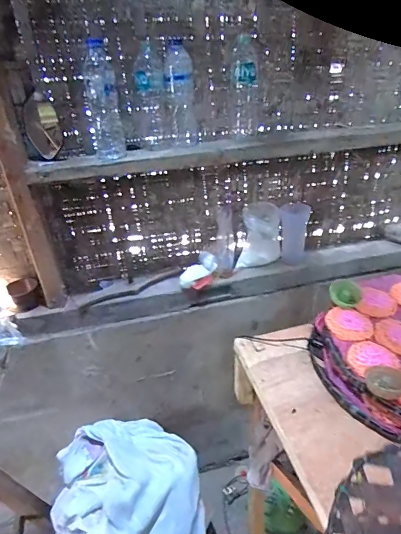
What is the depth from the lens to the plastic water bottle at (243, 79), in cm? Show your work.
Edges: (244, 33), (243, 136)
Physical size parallel to the image plane: about 25.0 cm
Apparent size = sqrt((244 - 243)^2 + (136 - 33)^2) = 103 px
Focal length: about 380 px
Distance from the camera = focal length * physical size / apparent size = 380 * 25.0 / 103 = 92.2 cm
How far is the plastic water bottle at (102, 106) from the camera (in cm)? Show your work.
Edges: (92, 38), (112, 160)
Physical size parallel to the image plane: about 27.4 cm
Apparent size = sqrt((112 - 92)^2 + (160 - 38)^2) = 124 px
Distance from the camera = focal length * physical size / apparent size = 380 * 27.4 / 124 = 84.0 cm
